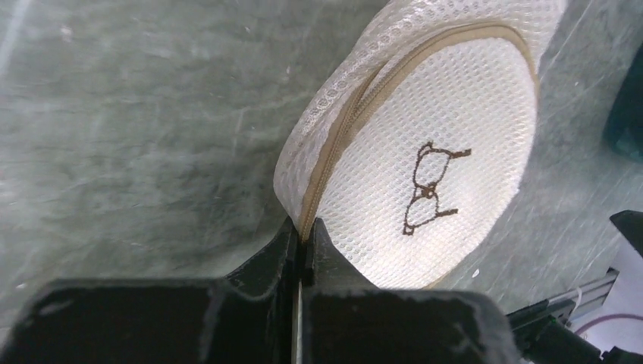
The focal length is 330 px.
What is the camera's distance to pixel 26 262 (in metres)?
0.116

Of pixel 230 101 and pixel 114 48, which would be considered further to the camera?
pixel 230 101

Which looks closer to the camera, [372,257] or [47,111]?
[47,111]

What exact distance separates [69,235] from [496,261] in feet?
1.081

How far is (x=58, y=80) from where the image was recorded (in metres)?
0.103

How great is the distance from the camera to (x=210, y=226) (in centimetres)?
14.8

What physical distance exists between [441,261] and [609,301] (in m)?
0.628

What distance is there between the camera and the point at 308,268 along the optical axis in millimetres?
88

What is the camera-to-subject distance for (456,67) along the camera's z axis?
0.475 feet

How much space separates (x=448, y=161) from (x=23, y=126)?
0.177 m

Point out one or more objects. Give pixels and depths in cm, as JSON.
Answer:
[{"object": "tan zipper", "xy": [338, 136], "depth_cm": 12.1}]

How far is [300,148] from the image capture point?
0.131m

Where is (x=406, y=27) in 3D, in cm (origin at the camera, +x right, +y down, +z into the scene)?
(3.3, -6.0, 12.5)

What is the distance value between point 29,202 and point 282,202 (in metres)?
0.088

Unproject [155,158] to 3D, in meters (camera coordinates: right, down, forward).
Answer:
(-0.064, -0.010, 0.126)

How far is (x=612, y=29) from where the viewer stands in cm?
26.7

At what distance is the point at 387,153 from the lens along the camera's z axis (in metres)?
0.153

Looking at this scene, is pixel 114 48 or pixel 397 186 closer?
pixel 114 48
